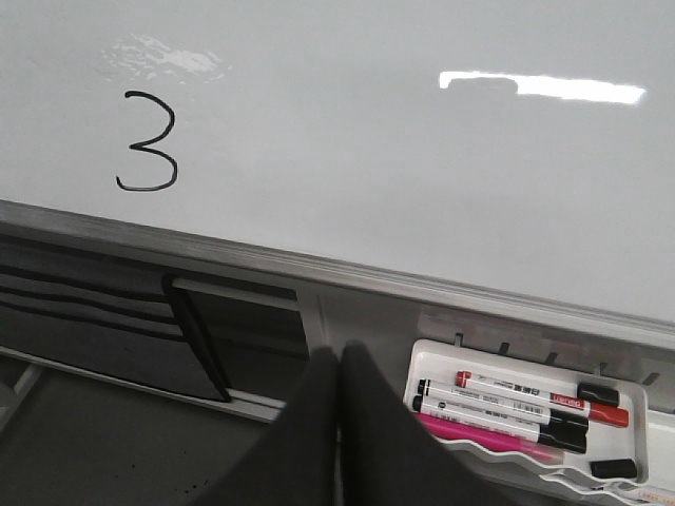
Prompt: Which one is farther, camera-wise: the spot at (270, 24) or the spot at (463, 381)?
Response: The spot at (463, 381) is deeper.

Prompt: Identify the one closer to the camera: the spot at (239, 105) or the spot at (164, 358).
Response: It looks like the spot at (239, 105) is nearer.

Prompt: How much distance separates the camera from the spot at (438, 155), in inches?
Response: Somewhere near 13.2 inches.

